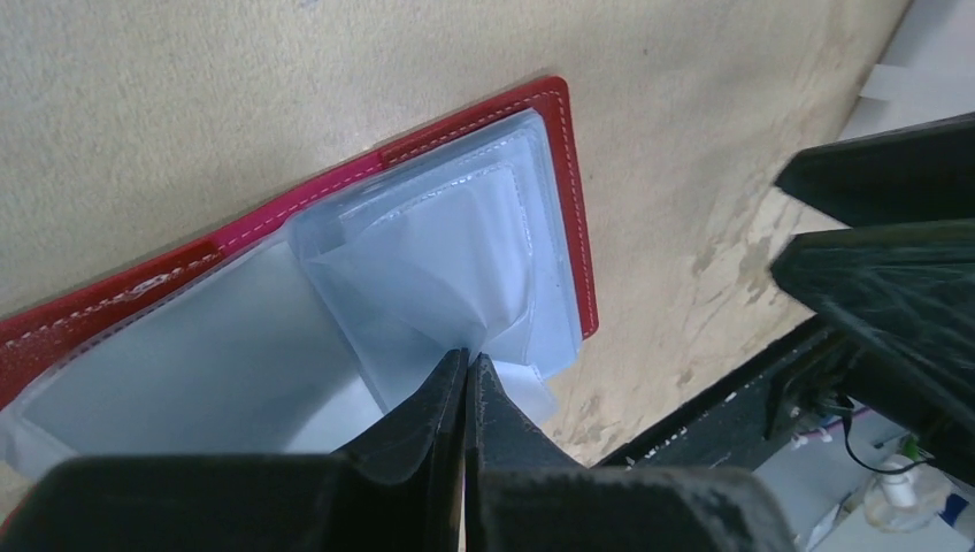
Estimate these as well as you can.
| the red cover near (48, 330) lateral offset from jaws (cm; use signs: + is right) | -8.7 |
